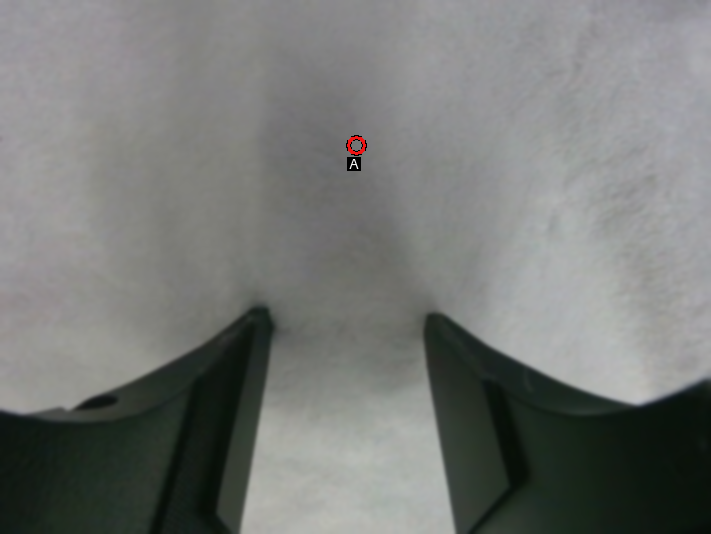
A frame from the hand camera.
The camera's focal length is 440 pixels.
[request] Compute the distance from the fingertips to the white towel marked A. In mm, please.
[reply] 59 millimeters
